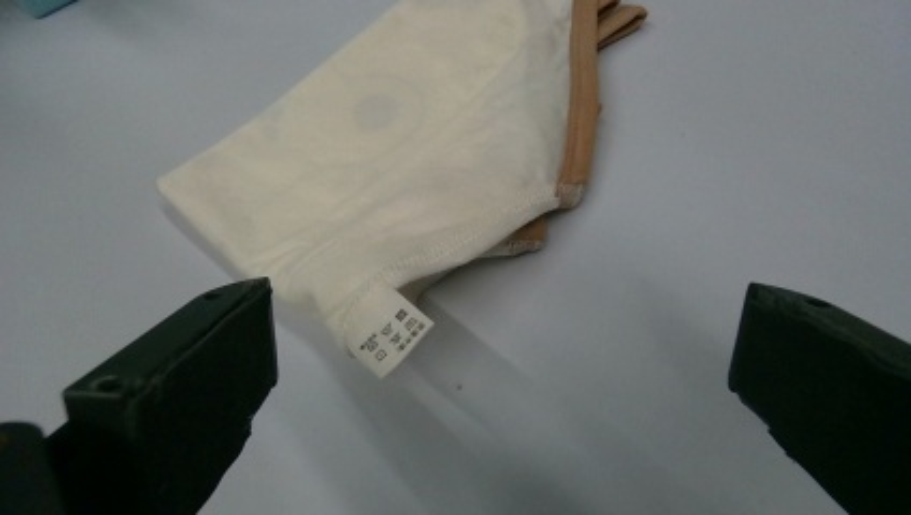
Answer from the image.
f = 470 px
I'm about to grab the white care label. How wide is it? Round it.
2cm
